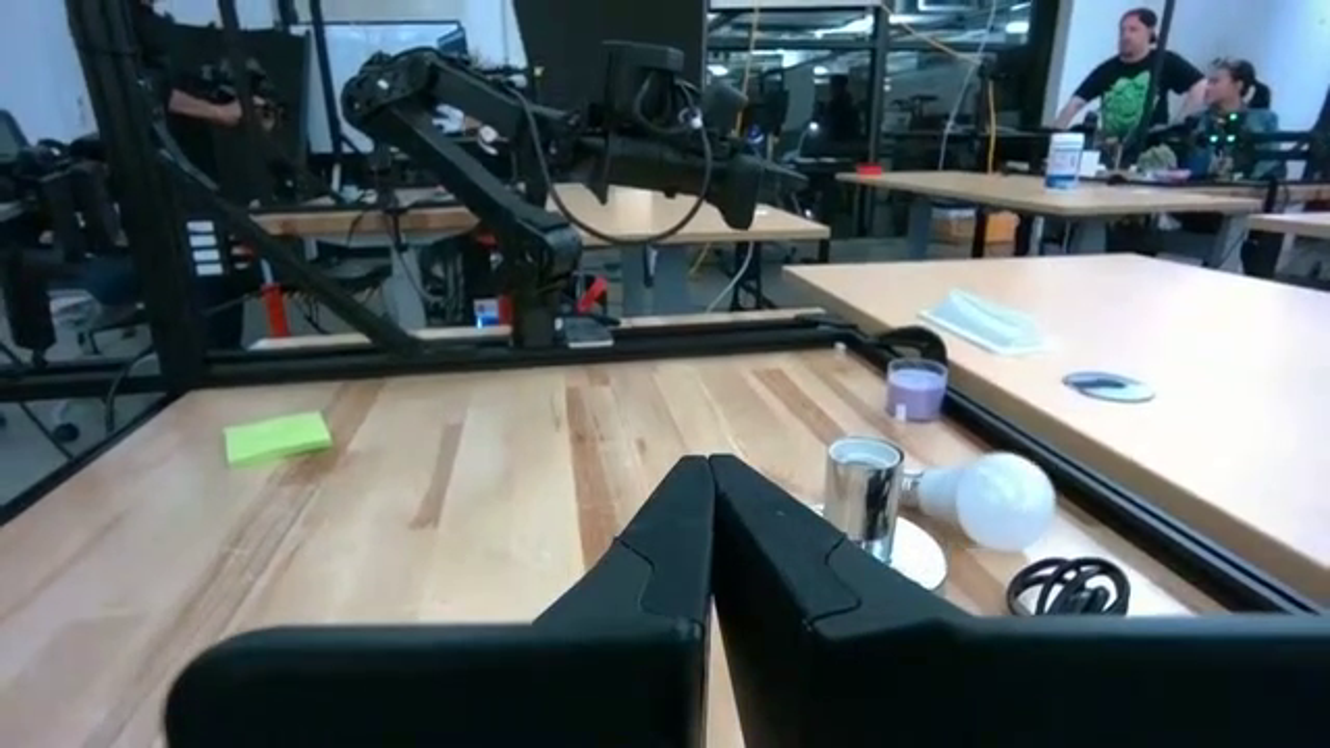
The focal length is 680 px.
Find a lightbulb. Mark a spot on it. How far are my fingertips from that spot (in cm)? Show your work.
Where the fingertips would meet: pixel (731, 491), depth ≈ 10.9 cm
Lightbulb: pixel (990, 497), depth ≈ 40.8 cm
Ahead = object depth − fingertip depth = 40.8 − 10.9 = 29.9 cm
Right of the fingertips ≈ 18.6 cm
Down from the fingertips ≈ 5.5 cm
Straight-line distance = √(ahead² + right² + down²) = √(29.9² + 18.6² + 5.5²) = 35.6 cm
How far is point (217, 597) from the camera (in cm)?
37.7
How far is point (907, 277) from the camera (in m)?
1.126
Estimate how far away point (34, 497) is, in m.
0.482
